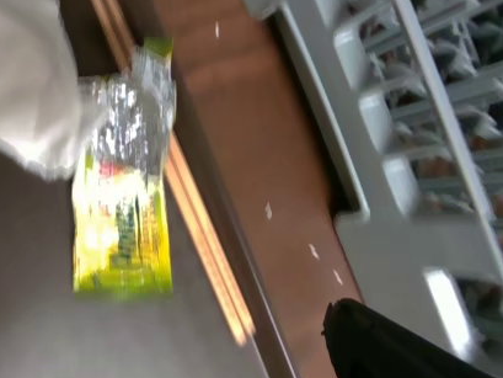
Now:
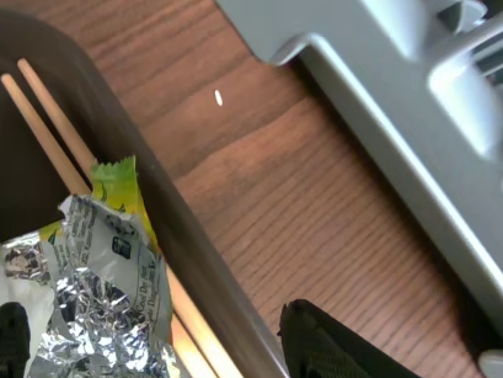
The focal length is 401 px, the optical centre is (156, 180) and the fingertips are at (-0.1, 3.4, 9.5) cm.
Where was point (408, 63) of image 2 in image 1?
[326, 29]
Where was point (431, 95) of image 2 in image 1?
[334, 49]
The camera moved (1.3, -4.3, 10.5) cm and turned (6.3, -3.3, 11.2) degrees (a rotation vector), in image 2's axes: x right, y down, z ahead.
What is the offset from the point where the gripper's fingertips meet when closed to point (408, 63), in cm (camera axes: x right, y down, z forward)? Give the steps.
Match in image 1: (326, 29)
Lens distortion: small
With the camera's turn undone = (326, 29) rotated by (-6.3, 3.3, -11.2) degrees = (318, 43)
Shift in x = 318 − 408 = -90 px
Pixels from centre = 318 − 156 = 162 px
Depth = (focal length × move right − pixels from centre × move ahead) / shift = (401 × 1.3 − 162 × 10.5) / (-90) = (521.3 − 1701) / (-90) = -1179.7 / (-90) = 13.1 cm
Right of the camera = (x − centre x) × depth / focal length = (408 − 156) × 13.1 / 401 = 8.2 cm
Down from the camera = (y − centre y) × depth / focal length = (63 − 180) × 13.1 / 401 = -3.8 cm
From the fingertips = (right, down, depth) − fingertips = (8.2, -3.8, 13.1) − (-0.1, 3.4, 9.5) = (8.3, -7.2, 3.6) cm
Is that point where the fingertips would close? no
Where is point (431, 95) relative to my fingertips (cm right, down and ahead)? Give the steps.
Match in image 1: (334, 49)
Lens distortion: small
With the camera's turn undone = (334, 49) rotated by (-6.3, 3.3, -11.2) degrees = (331, 60)
Shift in x = 331 − 431 = -100 px
Pixels from centre = 331 − 156 = 175 px
Depth = (focal length × move right − pixels from centre × move ahead) / shift = (401 × 1.3 − 175 × 10.5) / (-100) = (521.3 − 1837.5) / (-100) = -1316.2 / (-100) = 13.2 cm
Right of the camera = (x − centre x) × depth / focal length = (431 − 156) × 13.2 / 401 = 9.1 cm
Down from the camera = (y − centre y) × depth / focal length = (95 − 180) × 13.2 / 401 = -2.8 cm
From the fingertips = (right, down, depth) − fingertips = (9.1, -2.8, 13.2) − (-0.1, 3.4, 9.5) = (9.2, -6.2, 3.7) cm
Is that point where the fingertips would close? no
